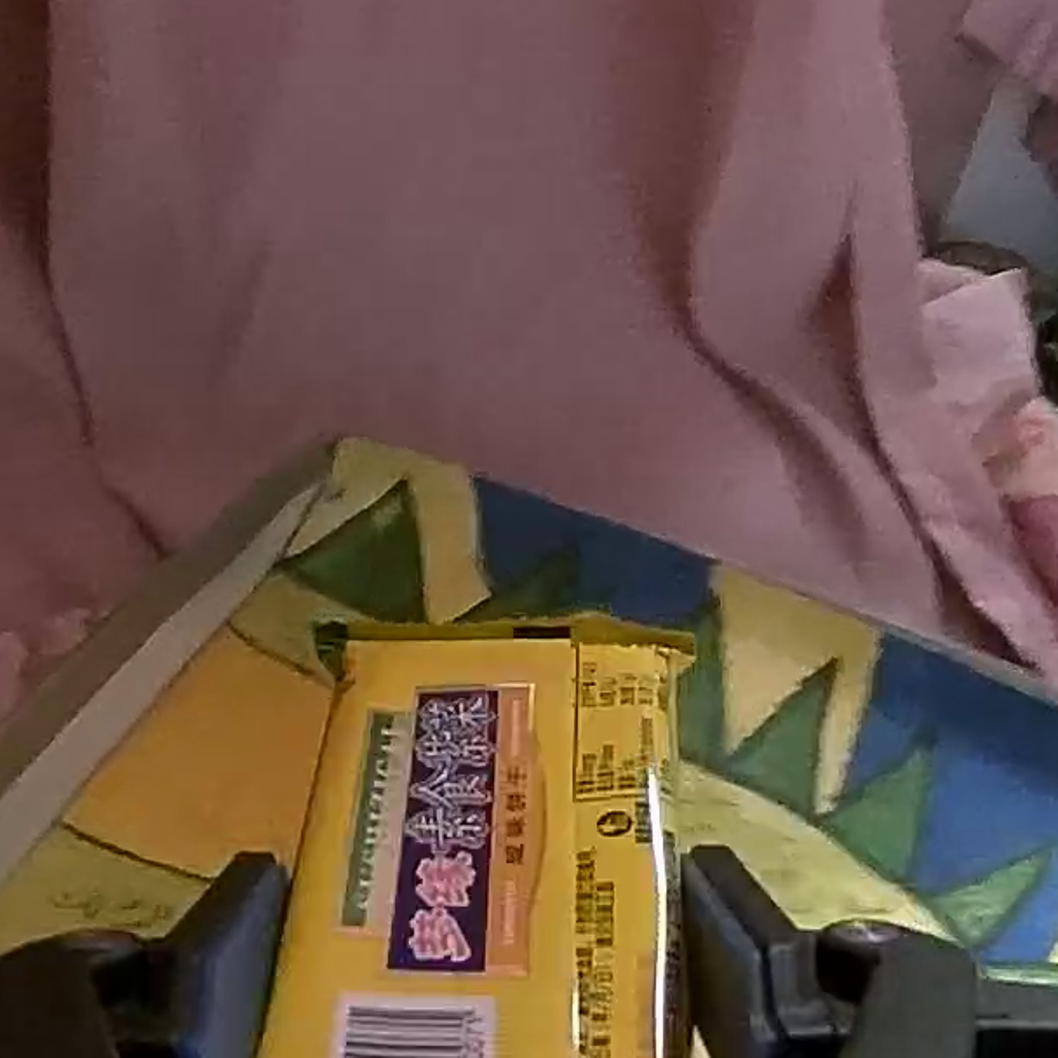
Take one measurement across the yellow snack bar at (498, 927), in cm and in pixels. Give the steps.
Actual size: about 3.9 cm
Edge pixels: (284, 934), (676, 922)
Size in the image = sqrt((676 - 284)^2 + (934 - 922)^2) = 392 px
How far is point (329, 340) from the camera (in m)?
0.431
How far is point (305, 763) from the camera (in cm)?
31.0
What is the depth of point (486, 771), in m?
0.138
